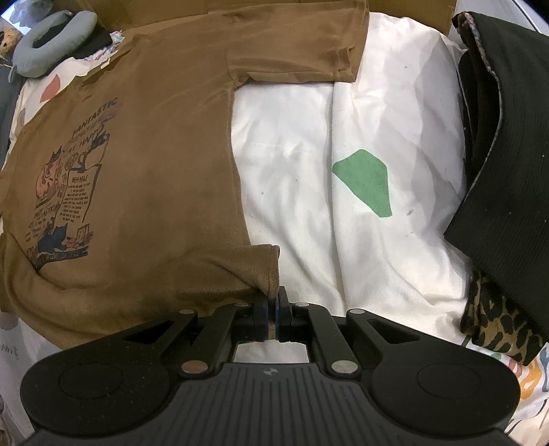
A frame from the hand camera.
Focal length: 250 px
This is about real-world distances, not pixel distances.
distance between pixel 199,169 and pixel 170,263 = 8.7 cm
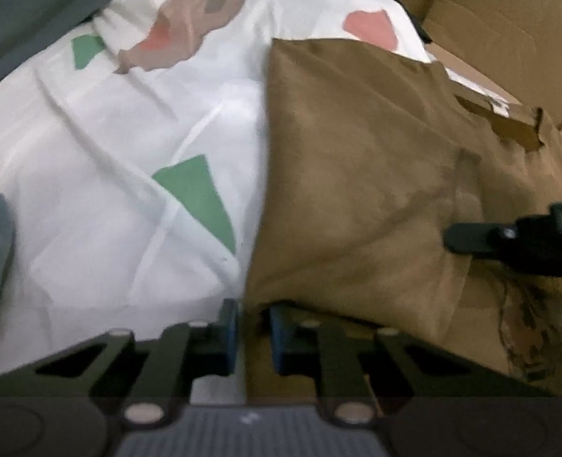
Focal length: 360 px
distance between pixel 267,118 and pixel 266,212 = 8.3 cm
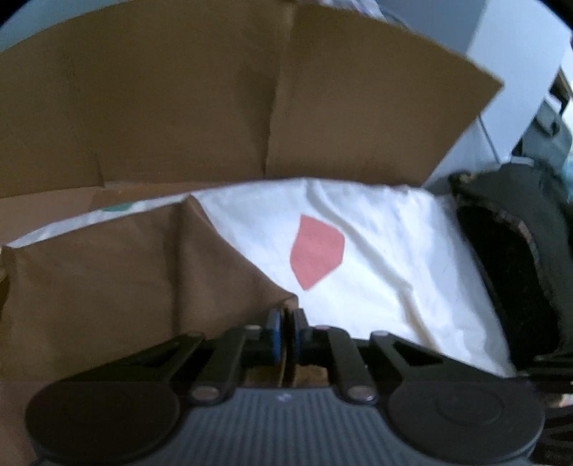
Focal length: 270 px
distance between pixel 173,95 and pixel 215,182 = 11.3 cm
